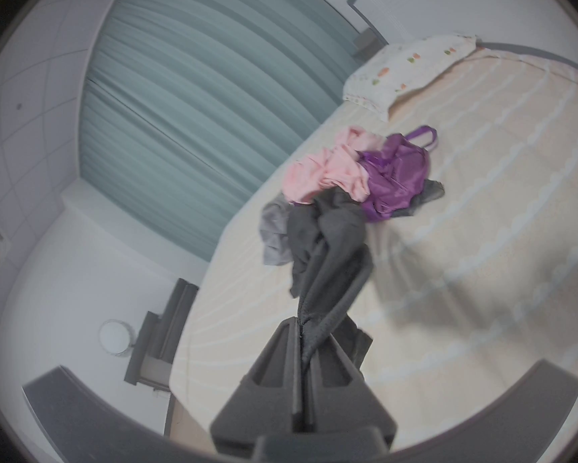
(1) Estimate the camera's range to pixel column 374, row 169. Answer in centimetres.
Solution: 28.4 cm
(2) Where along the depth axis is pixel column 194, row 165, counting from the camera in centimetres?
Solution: 157.8 cm
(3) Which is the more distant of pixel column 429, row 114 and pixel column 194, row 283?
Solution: pixel column 194, row 283
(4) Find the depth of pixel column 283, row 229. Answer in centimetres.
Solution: 44.3 cm
